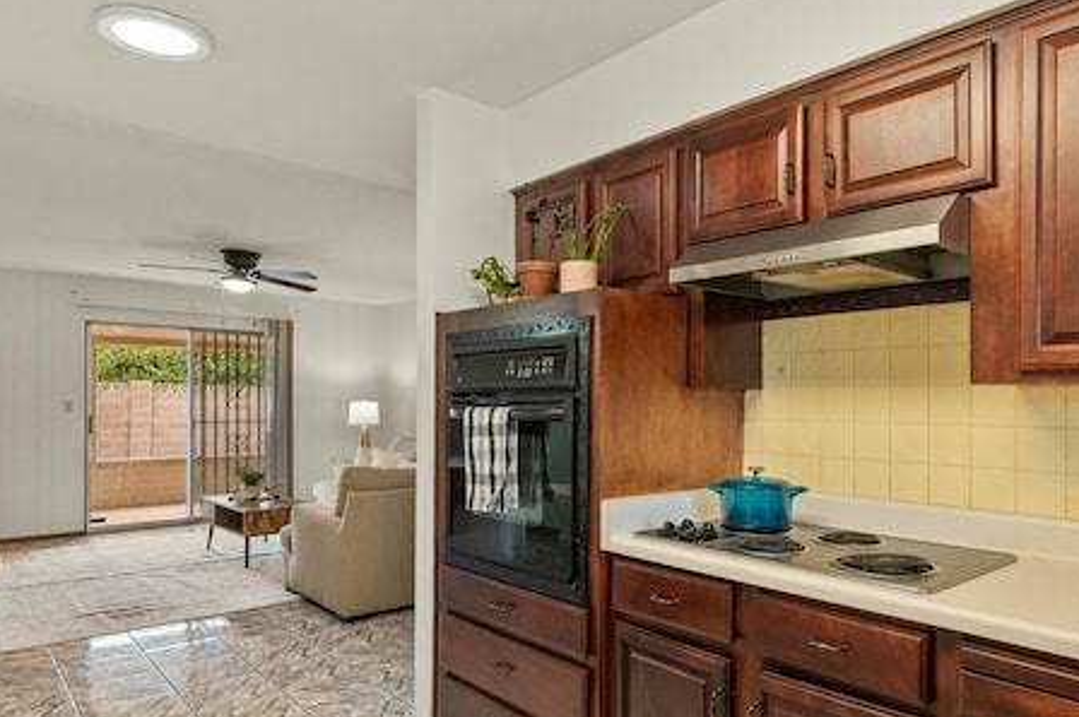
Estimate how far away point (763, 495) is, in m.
2.137
